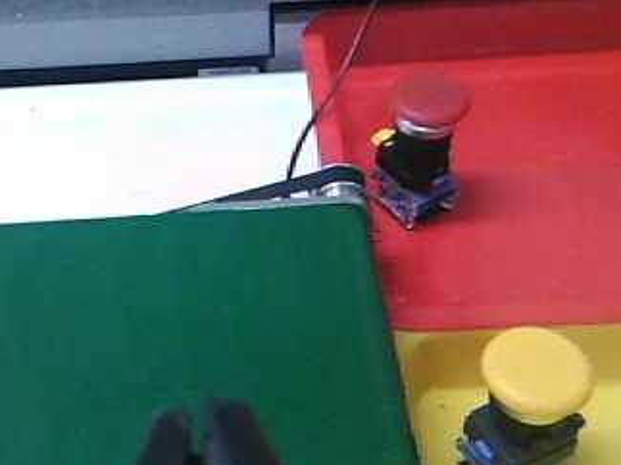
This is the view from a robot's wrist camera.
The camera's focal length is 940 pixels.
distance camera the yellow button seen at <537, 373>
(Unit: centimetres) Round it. 34 centimetres
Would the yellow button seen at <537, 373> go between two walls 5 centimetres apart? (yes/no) yes
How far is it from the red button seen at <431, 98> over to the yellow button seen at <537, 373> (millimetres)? 160 millimetres
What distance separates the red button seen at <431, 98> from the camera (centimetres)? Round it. 45 centimetres
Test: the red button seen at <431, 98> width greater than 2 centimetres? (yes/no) yes
